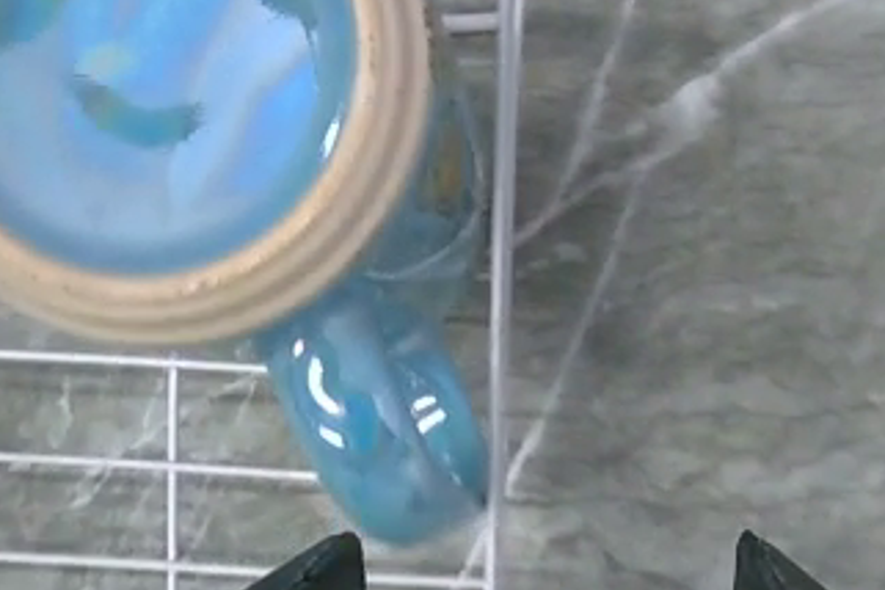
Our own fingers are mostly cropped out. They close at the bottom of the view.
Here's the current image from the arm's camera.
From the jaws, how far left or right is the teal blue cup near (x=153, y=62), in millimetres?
57 millimetres left
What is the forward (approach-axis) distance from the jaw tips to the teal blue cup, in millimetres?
58 millimetres
